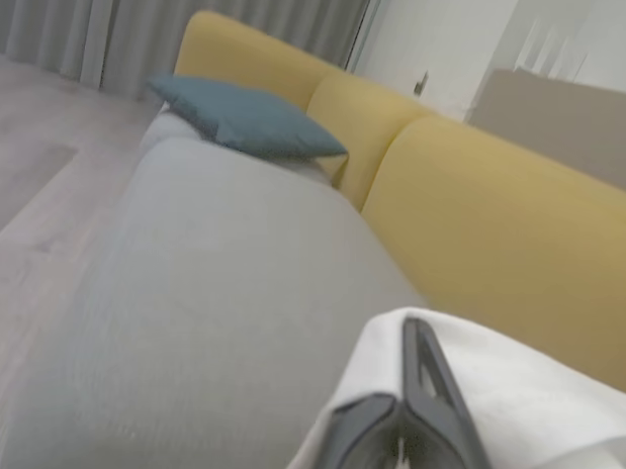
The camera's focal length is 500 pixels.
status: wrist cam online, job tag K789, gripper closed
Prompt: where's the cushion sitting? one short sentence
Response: The cushion is on the far end of the grey sofa seat, against the backrest.

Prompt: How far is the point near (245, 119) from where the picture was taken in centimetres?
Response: about 151.2 cm

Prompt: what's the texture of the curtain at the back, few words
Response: vertical folds

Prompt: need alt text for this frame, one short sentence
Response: A gripper holds white fabric over a grey and yellow sofa with a blue cushion at the far end.

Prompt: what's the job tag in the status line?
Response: K789

